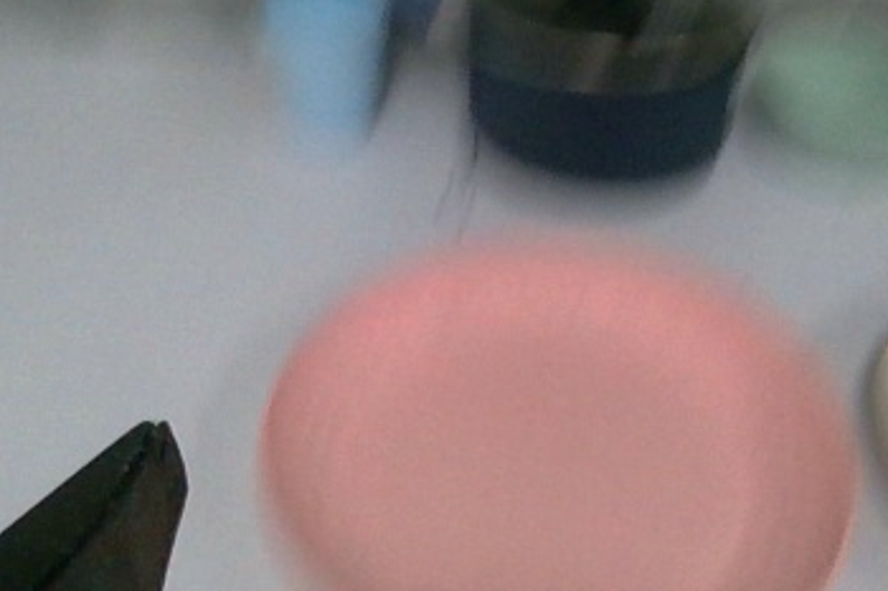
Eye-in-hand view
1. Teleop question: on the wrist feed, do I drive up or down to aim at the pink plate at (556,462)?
For the fingers to point right at the pink plate at (556,462), the wrist-cam view says move down.
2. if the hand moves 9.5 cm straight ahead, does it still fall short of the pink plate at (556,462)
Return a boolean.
true
